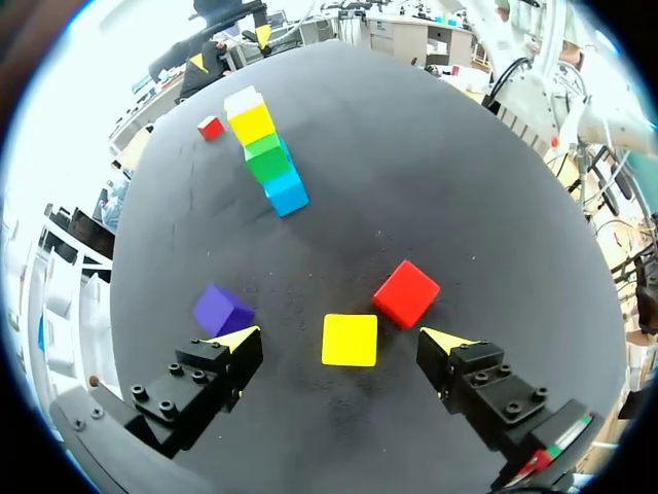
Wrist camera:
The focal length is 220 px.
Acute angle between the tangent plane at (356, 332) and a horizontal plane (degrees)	2
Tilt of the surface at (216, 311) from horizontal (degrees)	1
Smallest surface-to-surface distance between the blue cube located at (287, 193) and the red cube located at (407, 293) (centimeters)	10
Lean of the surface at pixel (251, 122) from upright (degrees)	7
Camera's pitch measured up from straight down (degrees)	26
